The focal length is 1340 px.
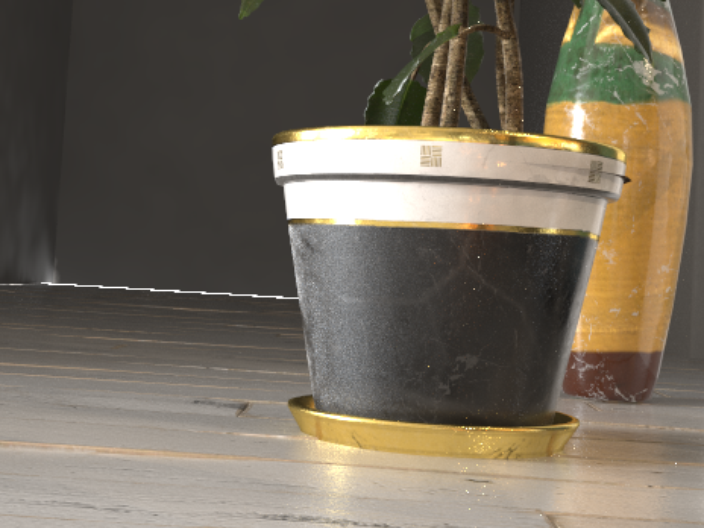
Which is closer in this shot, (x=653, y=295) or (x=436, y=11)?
(x=436, y=11)

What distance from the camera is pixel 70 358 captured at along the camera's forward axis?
2.11 meters

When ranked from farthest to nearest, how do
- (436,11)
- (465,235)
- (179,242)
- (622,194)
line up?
(179,242), (622,194), (436,11), (465,235)

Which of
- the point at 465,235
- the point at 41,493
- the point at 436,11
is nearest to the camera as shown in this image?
the point at 41,493

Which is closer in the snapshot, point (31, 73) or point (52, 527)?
point (52, 527)

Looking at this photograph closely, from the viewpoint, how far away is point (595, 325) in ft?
6.21

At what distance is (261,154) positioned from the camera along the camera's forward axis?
781 cm

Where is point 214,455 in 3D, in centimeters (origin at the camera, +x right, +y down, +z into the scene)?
(-12, 16, 115)

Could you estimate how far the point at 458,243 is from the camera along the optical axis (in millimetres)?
1218

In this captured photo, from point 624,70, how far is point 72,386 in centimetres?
87

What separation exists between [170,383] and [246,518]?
0.93m

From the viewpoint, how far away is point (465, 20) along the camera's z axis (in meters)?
1.34

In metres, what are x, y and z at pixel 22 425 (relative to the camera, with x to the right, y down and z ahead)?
(-0.31, 0.15, 1.26)

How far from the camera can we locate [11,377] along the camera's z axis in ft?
5.72

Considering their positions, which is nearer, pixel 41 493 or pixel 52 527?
pixel 52 527

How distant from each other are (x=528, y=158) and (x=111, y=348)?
140cm

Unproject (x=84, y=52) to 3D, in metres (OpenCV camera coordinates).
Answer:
(-1.58, -1.25, 7.82)

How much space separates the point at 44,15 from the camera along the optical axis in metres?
7.19

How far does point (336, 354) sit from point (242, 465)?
200 mm

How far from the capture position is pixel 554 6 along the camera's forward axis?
6222 mm

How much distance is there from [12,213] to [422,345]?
5879 mm

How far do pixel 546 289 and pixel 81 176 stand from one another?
22.4ft

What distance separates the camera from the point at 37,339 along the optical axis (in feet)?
8.46
